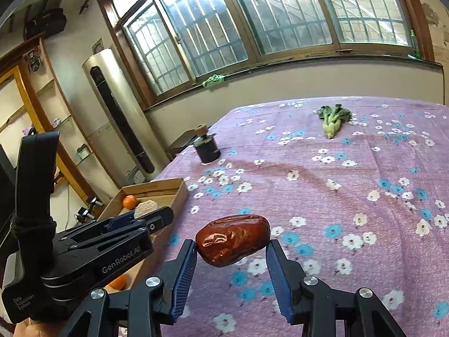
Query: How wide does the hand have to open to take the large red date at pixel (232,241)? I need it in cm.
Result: Around 2.9 centimeters, I'd say.
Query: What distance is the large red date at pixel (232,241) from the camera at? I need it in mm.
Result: The large red date at pixel (232,241) sits about 112 millimeters away.
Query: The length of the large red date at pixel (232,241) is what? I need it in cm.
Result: Approximately 4.8 centimeters.
